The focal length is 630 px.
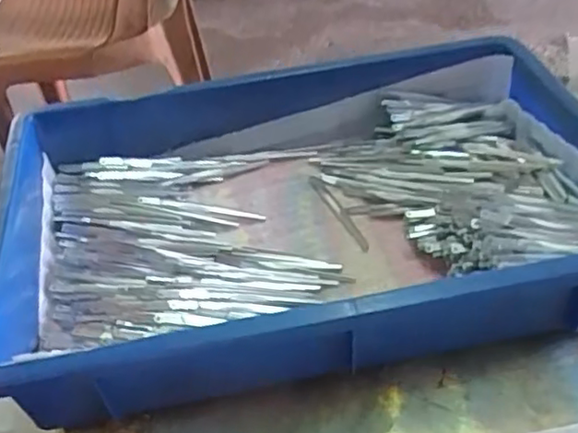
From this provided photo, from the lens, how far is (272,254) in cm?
47.5

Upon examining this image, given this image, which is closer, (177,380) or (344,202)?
(177,380)

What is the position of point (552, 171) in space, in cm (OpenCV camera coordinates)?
(19.2, -3.2, 46.9)

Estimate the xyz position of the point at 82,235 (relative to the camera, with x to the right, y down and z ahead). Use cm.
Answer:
(-16.2, 1.6, 49.8)

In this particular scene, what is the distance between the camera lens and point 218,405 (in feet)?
1.268

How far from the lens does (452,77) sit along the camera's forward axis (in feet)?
1.874

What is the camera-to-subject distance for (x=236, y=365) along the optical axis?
0.345m

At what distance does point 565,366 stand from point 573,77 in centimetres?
34.2

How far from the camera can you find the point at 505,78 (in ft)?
1.840

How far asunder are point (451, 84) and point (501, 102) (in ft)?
0.150

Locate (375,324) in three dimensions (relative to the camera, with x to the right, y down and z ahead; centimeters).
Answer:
(4.8, 6.0, 34.3)

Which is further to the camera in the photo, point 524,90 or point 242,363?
point 524,90

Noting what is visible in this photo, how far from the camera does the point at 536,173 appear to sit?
474mm

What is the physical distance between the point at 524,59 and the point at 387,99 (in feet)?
0.380

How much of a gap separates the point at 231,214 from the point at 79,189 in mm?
131

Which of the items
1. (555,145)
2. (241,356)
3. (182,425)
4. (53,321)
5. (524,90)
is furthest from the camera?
(524,90)

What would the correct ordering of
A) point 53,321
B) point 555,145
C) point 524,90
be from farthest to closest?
point 524,90, point 555,145, point 53,321

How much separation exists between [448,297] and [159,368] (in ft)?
0.531

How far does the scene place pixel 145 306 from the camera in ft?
1.391

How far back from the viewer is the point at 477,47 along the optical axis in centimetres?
56.3

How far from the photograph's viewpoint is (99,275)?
45.9 centimetres

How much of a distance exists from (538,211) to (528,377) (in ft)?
0.368

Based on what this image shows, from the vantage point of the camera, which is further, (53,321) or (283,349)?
(53,321)
